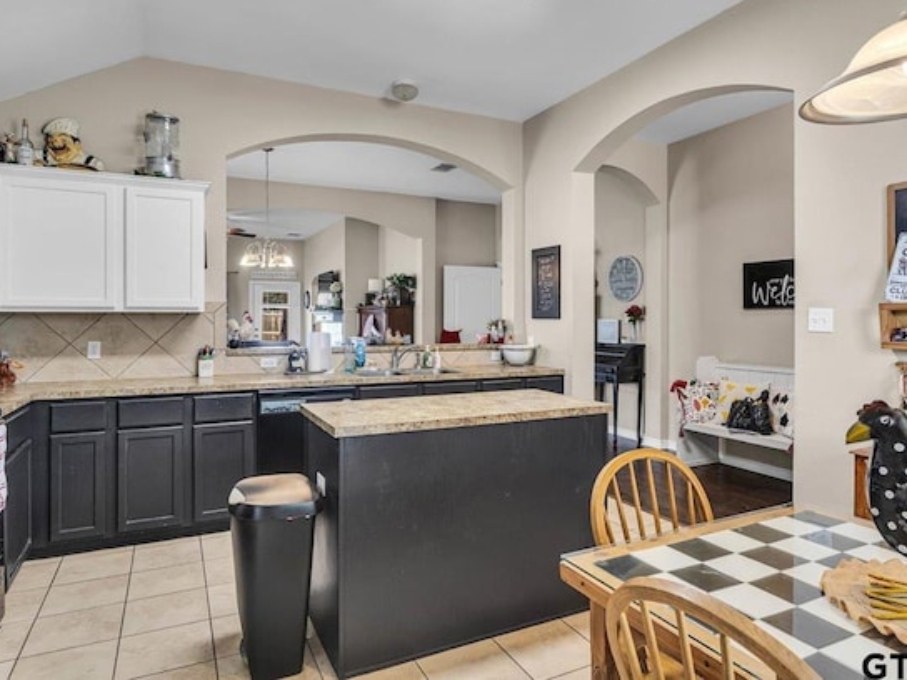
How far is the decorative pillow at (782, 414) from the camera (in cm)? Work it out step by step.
Edges: (781, 392), (782, 435)
Actual size ≈ 33.7 cm
Size in the image = √((782 − 781)² + (435 − 392)²) = 43 px
Focal length ≈ 590 px
Distance from the camera = focal length × actual size ÷ size in the image = 590 × 33.7 ÷ 43 = 462.4 cm
